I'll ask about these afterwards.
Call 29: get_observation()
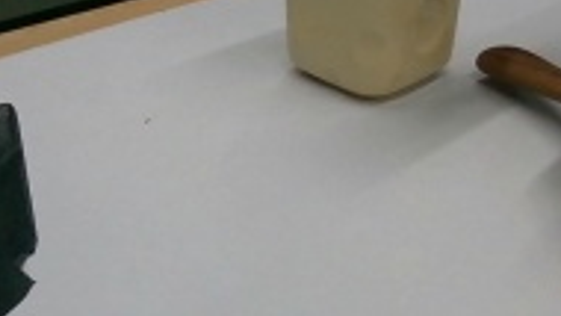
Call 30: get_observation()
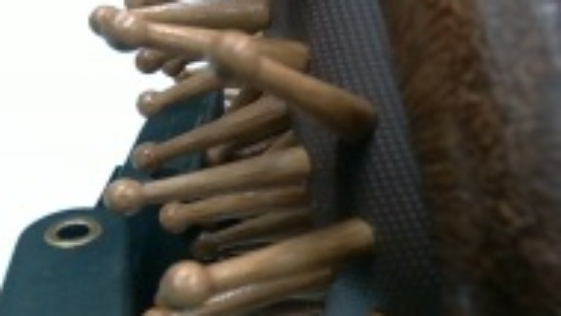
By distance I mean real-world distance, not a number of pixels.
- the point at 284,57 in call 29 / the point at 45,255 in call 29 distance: 22.2 centimetres.
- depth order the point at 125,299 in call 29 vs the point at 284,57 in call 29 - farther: The point at 284,57 in call 29.
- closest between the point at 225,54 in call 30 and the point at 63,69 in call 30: The point at 225,54 in call 30.
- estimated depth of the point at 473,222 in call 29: 26.7 centimetres.
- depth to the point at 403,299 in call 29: 22.9 centimetres.
